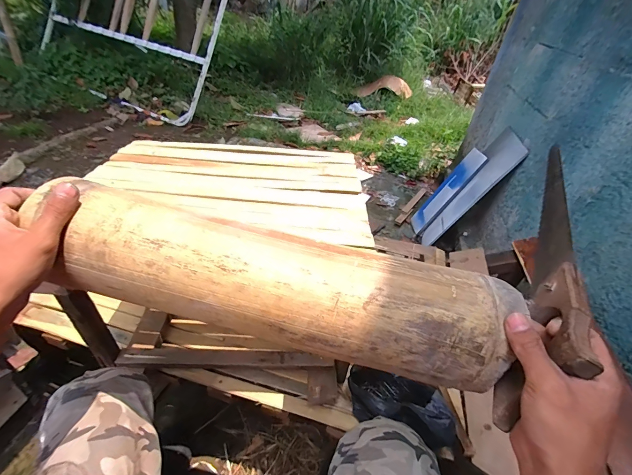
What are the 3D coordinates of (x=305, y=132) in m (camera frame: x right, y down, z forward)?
(-0.096, -0.949, 2.750)

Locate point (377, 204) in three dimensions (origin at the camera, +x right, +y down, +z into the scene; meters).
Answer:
(0.390, -0.208, 1.938)

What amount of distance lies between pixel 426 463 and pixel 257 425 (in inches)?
24.97

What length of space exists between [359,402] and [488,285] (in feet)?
1.475

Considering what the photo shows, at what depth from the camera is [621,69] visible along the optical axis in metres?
0.809

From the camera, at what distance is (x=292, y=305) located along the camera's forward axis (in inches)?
11.12

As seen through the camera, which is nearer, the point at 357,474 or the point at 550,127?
the point at 357,474

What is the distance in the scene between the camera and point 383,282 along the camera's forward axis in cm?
28.6

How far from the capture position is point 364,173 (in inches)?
87.60

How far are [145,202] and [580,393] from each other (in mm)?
417

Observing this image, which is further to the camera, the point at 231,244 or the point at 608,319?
the point at 608,319

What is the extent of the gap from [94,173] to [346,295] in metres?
0.556

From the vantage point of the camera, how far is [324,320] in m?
0.281

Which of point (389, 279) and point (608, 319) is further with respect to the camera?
point (608, 319)

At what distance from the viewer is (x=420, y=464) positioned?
0.407m

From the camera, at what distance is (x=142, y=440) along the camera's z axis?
448 millimetres

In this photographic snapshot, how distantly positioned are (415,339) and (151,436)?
0.439 metres

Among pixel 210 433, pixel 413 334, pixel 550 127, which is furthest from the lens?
pixel 550 127

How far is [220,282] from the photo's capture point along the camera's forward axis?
0.940 feet

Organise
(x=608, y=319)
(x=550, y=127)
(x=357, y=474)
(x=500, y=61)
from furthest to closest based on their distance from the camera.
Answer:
(x=500, y=61) → (x=550, y=127) → (x=608, y=319) → (x=357, y=474)

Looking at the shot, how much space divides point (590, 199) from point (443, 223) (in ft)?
2.341

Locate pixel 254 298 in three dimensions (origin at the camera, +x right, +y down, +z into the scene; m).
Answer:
(-0.058, 0.057, 0.285)

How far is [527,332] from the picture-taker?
25.7 centimetres
